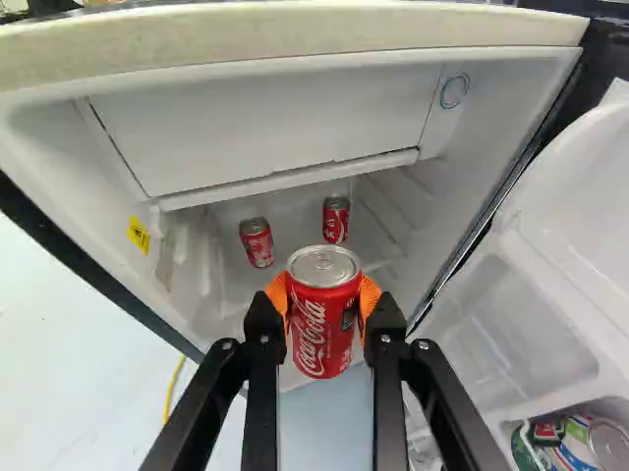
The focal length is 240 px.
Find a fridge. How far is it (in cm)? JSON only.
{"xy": [160, 125], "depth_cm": 18.9}
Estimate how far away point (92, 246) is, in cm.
17.7
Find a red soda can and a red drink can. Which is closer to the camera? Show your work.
Red soda can: pixel (324, 272), depth ≈ 17.6 cm
Red drink can: pixel (254, 230), depth ≈ 43.4 cm
Comparison: 17.6 < 43.4
Closer to the camera: red soda can
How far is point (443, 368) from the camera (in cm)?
11.0
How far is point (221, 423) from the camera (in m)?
0.109
